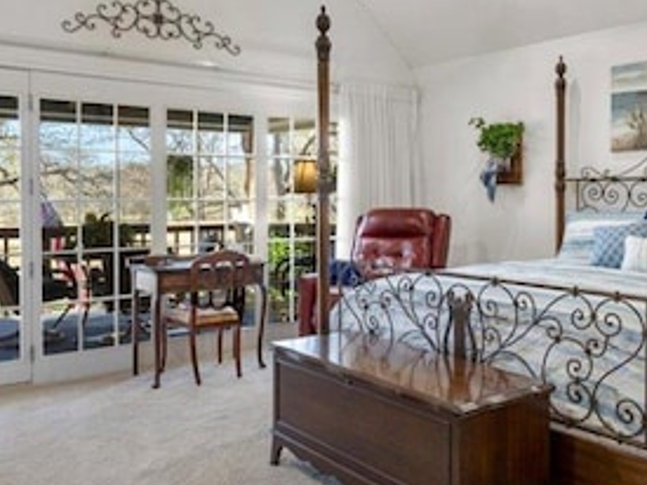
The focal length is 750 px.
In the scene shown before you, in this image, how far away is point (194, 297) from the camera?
487cm

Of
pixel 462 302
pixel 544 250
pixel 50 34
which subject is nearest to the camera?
pixel 462 302

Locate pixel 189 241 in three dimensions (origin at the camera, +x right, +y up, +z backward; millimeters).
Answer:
(-979, 20, -5564)

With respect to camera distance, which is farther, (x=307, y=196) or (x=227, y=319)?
(x=307, y=196)

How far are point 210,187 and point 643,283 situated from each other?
316 centimetres

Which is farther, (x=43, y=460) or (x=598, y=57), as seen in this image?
(x=598, y=57)

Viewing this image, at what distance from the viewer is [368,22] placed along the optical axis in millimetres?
6352

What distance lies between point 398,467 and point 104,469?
4.83 feet

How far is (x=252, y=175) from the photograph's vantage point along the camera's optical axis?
581 centimetres

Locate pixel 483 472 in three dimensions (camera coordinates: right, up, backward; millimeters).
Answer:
(542, -765, -2548)

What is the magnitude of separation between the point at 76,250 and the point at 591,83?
379 cm

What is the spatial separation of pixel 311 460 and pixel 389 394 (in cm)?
63

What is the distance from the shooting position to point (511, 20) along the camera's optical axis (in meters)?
5.56

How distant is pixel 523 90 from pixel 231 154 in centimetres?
234

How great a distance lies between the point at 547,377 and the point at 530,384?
7.9 inches

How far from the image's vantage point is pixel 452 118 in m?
6.42

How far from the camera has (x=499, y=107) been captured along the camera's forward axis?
597cm

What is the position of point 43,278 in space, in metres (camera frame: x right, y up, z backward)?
(-1.79, -0.22, -4.92)

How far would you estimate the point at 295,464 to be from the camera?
348cm

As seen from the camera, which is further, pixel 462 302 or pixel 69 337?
pixel 69 337

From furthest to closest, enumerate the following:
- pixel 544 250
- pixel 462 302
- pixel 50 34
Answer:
pixel 544 250, pixel 50 34, pixel 462 302

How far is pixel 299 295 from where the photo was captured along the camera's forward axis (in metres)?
5.71

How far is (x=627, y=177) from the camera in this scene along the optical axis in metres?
5.06
